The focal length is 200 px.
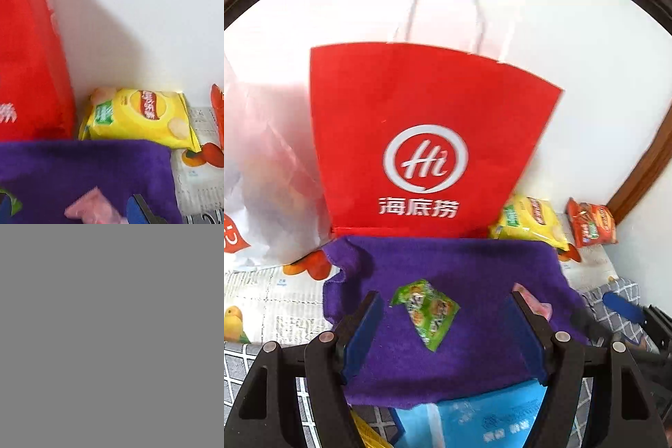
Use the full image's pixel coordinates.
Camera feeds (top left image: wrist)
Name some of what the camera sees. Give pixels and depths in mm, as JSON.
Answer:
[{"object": "yellow chip bag", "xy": [138, 117], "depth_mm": 307}, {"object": "pink candy packet", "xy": [98, 221], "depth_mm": 197}, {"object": "wall", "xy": [164, 1], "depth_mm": 275}]

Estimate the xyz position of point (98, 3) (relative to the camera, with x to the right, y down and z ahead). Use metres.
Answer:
(-0.012, -0.161, 0.272)

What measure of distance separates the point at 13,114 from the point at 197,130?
30.8 cm

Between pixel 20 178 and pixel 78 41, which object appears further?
pixel 78 41

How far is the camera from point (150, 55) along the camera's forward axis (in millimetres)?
335

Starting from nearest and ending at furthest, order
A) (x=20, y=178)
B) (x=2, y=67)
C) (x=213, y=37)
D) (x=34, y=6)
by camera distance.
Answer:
(x=34, y=6)
(x=2, y=67)
(x=20, y=178)
(x=213, y=37)

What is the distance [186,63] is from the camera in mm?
346

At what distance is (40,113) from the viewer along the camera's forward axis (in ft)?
0.835

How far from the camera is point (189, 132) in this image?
0.307m

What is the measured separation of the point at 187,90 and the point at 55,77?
0.258 m

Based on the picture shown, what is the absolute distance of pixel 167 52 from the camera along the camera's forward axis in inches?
13.07

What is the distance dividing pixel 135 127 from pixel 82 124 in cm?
8.1

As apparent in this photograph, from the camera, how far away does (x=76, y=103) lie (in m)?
0.376

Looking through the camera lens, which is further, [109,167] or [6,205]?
[109,167]

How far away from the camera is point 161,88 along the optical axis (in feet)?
1.233

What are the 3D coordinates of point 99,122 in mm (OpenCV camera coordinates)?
(-18, 15, 297)

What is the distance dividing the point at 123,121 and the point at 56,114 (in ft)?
0.325

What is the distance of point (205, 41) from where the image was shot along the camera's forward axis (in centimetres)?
31.9
